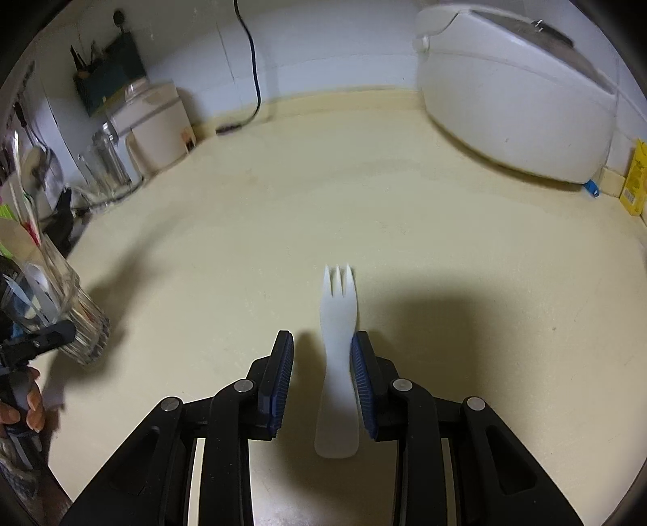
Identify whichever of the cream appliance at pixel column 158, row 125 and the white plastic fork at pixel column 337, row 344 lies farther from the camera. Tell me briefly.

the cream appliance

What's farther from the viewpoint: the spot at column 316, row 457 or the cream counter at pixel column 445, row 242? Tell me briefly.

The cream counter at pixel column 445, row 242, by depth.

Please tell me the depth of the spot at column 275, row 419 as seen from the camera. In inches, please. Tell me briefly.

Depth: 2.8 in.

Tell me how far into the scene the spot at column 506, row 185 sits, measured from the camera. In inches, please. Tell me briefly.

The camera is 7.7 in from the spot at column 506, row 185.

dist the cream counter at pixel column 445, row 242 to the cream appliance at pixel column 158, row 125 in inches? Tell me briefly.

Around 21.0 in, point to point.

